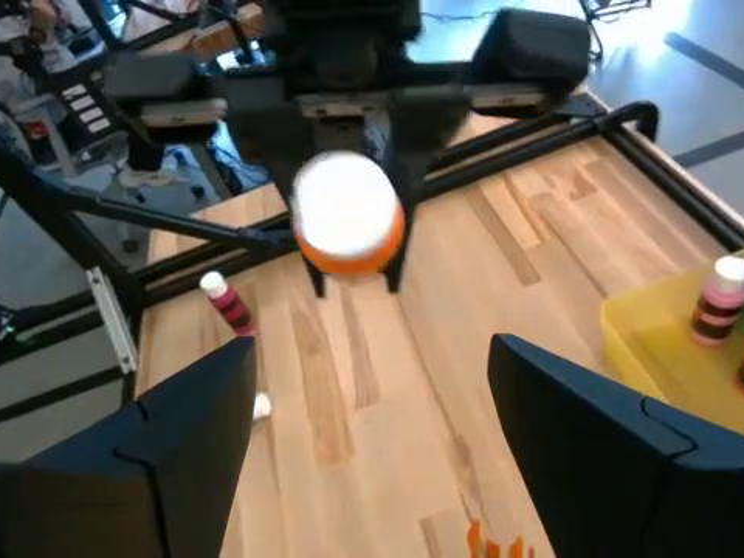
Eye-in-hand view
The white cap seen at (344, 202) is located 4.2 centimeters from the end effector's fingertips.
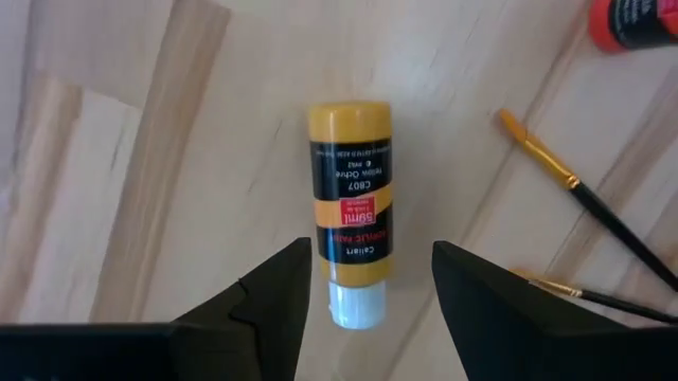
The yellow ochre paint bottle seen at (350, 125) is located 4.6 centimeters from the end effector's fingertips.
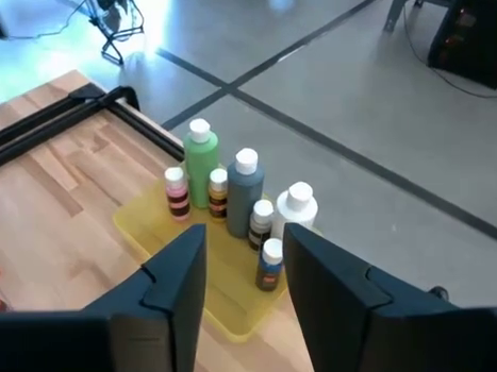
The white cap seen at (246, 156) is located 33.1 centimeters from the end effector's fingertips.
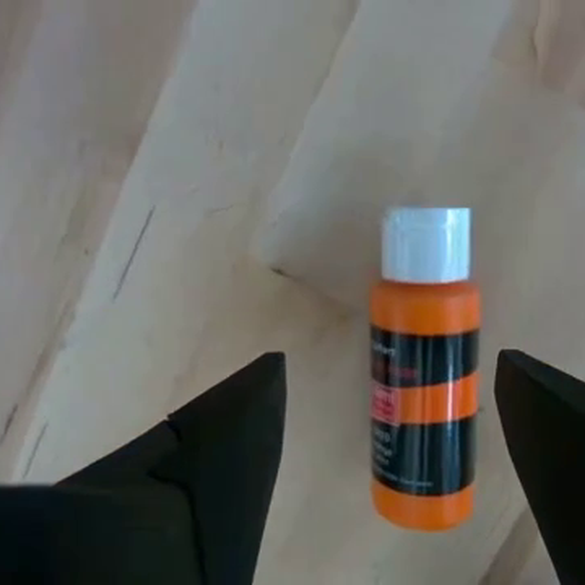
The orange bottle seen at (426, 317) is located 4.3 centimeters from the end effector's fingertips.
